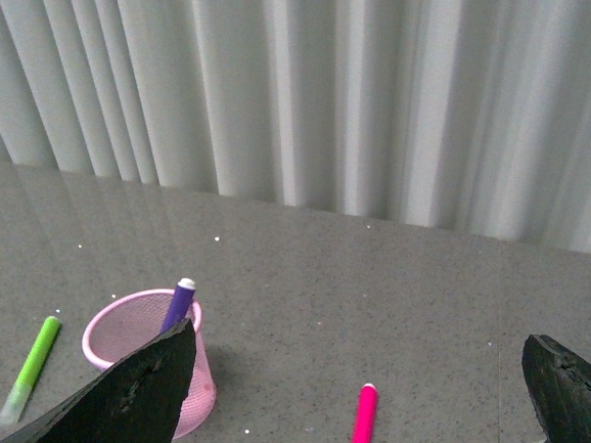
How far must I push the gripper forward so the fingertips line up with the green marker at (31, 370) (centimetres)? 20.9 cm
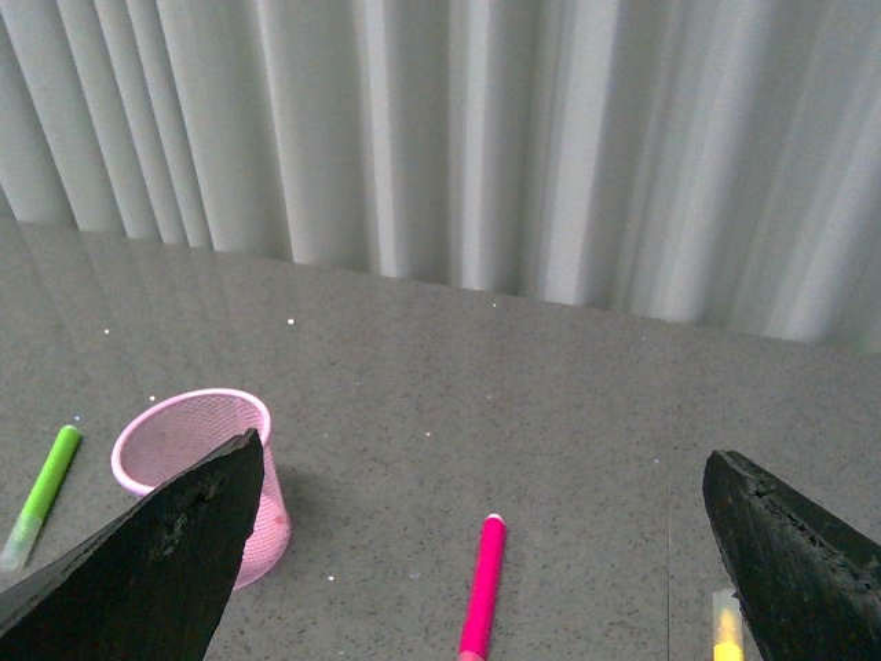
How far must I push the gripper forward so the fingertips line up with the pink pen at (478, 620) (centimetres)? 11.9 cm
